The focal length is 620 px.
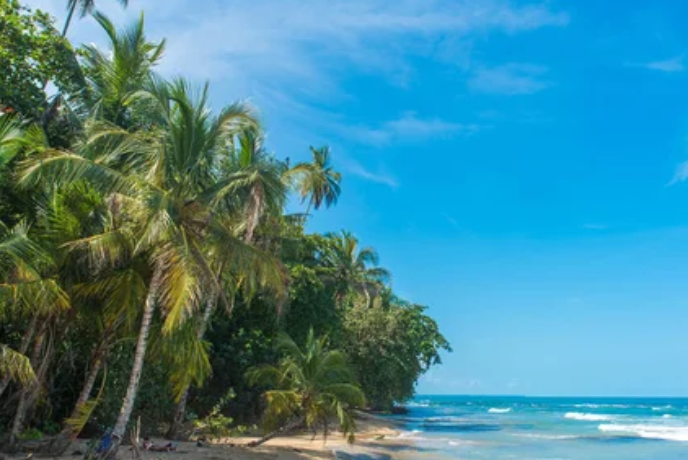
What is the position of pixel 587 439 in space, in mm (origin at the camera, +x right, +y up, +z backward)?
(12879, -11078, -32037)

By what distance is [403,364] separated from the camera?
34389 millimetres

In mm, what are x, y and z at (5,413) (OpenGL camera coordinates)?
(-7082, -3858, -13476)

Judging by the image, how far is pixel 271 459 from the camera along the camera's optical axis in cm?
1498

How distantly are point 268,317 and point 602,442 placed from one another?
63.1ft

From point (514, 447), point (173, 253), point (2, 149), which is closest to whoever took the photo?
point (2, 149)

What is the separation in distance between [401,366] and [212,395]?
14315 millimetres

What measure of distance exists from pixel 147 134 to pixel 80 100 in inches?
180

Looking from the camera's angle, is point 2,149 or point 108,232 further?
point 108,232

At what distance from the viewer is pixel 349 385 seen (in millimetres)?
15742

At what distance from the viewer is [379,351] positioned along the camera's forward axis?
33361mm

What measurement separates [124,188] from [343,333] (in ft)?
70.4

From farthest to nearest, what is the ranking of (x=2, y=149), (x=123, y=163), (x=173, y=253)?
(x=123, y=163)
(x=173, y=253)
(x=2, y=149)

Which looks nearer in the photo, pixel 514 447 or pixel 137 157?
pixel 137 157

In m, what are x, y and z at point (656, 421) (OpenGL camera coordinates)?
(27.39, -16.82, -52.87)

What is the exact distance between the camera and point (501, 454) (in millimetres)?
23208

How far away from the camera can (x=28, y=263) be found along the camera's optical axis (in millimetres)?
10256

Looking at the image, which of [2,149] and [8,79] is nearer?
[2,149]

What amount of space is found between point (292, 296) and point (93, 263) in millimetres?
10601

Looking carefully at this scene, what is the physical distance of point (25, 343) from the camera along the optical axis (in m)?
12.1

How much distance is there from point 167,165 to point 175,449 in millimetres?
6429

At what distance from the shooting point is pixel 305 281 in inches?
895

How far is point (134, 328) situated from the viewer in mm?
13215
